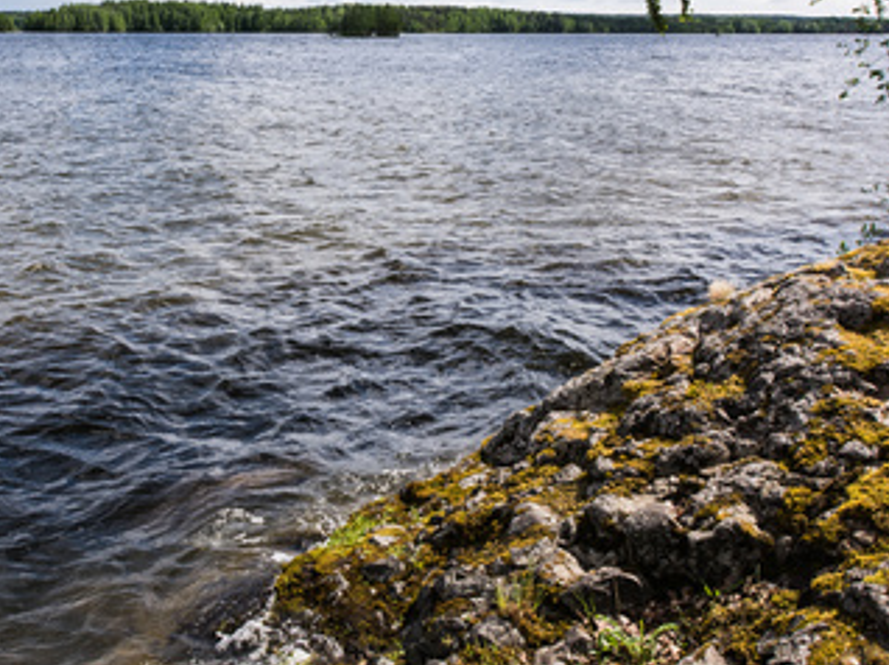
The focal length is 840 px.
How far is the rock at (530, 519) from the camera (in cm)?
589.5
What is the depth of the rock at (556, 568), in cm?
534.8
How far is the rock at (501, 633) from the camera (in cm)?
503.3
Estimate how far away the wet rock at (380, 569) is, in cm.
639.8
